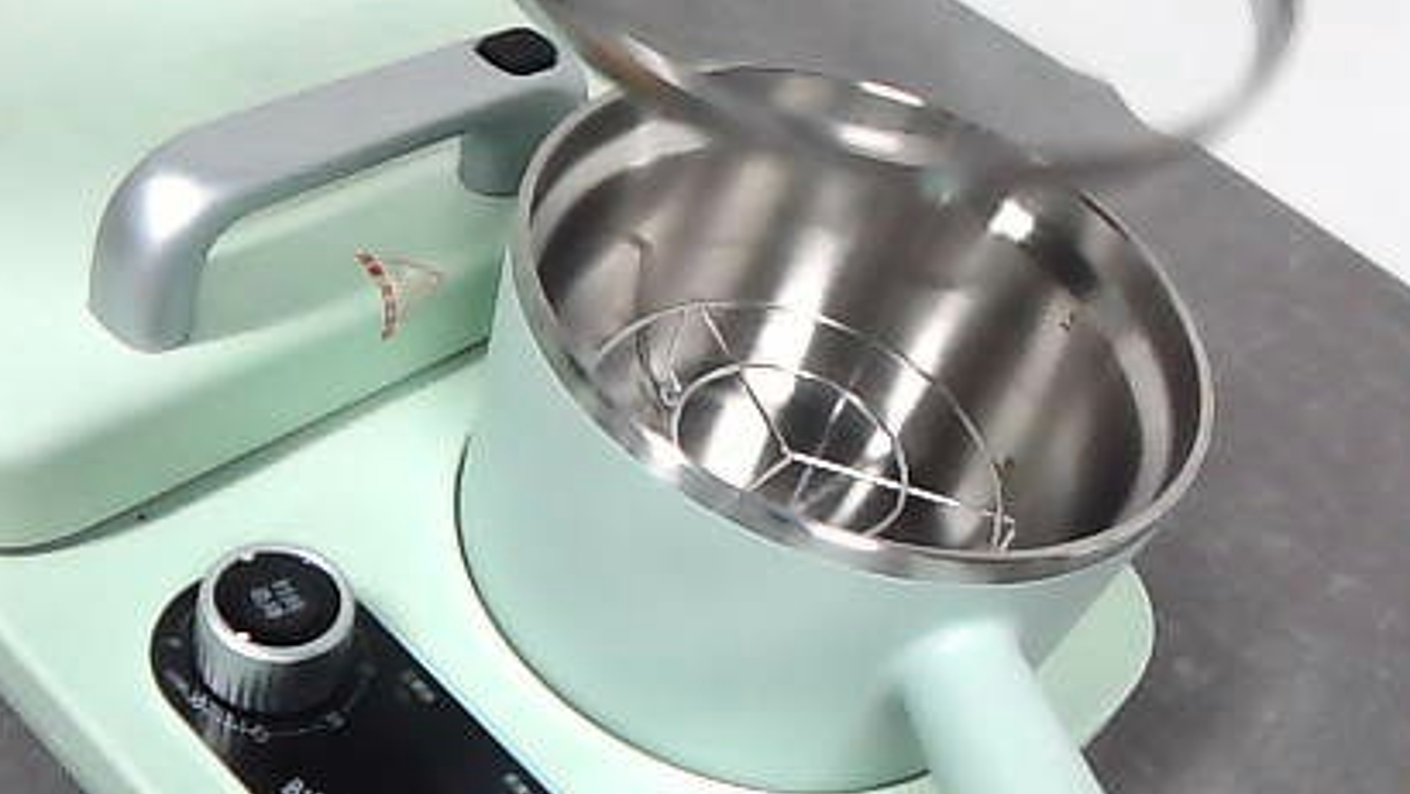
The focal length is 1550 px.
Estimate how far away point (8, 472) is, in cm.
33.0
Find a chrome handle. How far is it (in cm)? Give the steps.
Pixel: (493, 94)
Edge pixels: (90, 281), (564, 62)
Apparent size = sqrt((564 - 90)^2 + (281 - 62)^2) = 522 px
True size ≈ 12.7 cm
Depth = focal length * true size / apparent size = 1550 * 12.7 / 522 = 37.7 cm
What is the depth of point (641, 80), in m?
0.35
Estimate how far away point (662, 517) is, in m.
0.30
